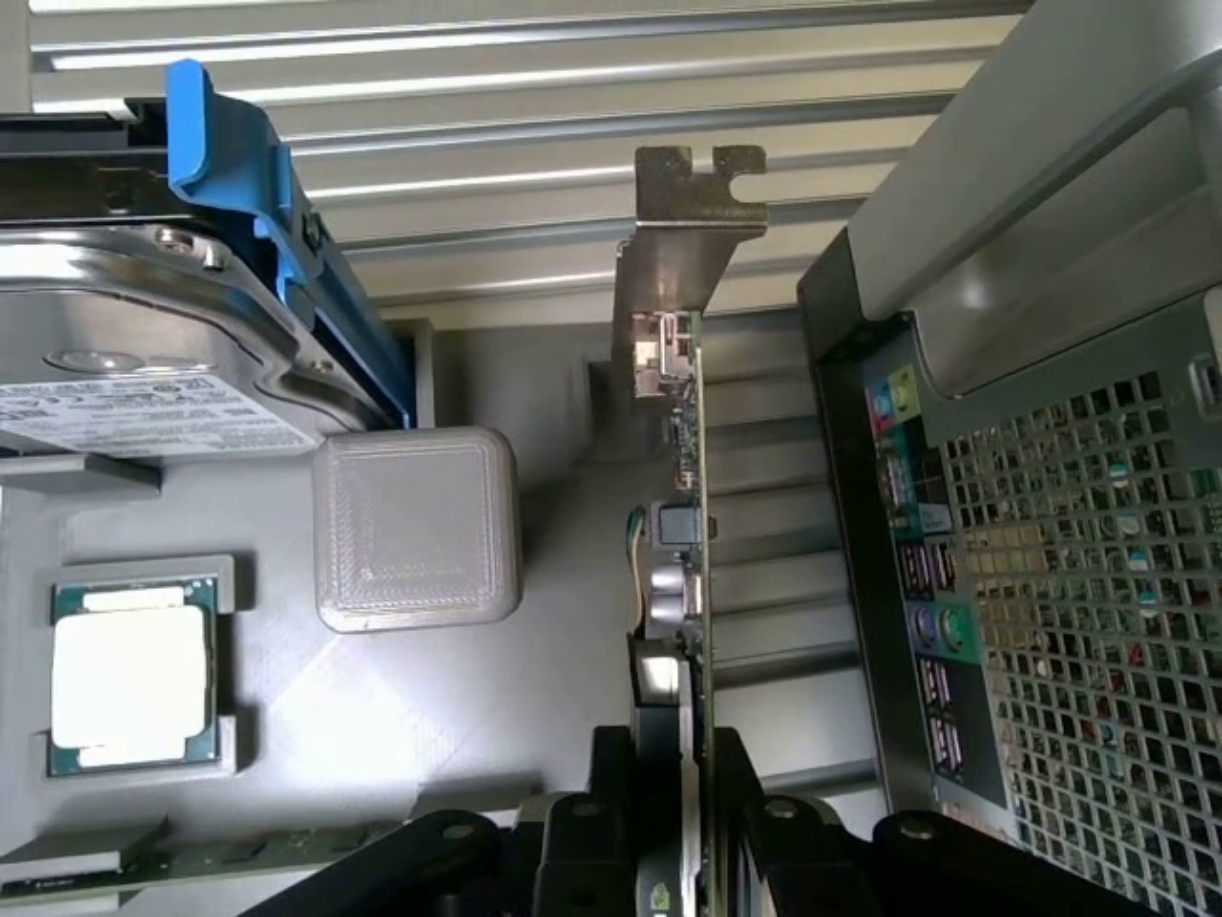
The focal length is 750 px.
<question>If objects are stored in an array ordered by image column, with index 0 at the left, which gets the last index: the gpu or the processor chip seen at 130,671?</question>
<answer>the gpu</answer>
<question>If this image were a map with north pointing up, which of the blue carrier or the gpu would lie further north?</question>
<answer>the blue carrier</answer>
<question>A person stands in front of the camera, facing it. Which of their hands, left or right, is nearer to the blue carrier?</question>
<answer>right</answer>
<question>Measured horizontally, which is nearer the right border of the photo: the grey block seen at 417,528 or the gpu?</question>
<answer>the gpu</answer>
<question>Starting at the grey block seen at 417,528 in the picture, which horizontal direction leads toward the processor chip seen at 130,671, right or left?</question>
<answer>left</answer>
<question>Treating the picture as a map oriented with north at the top, which is further south: the gpu or the blue carrier?</question>
<answer>the gpu</answer>
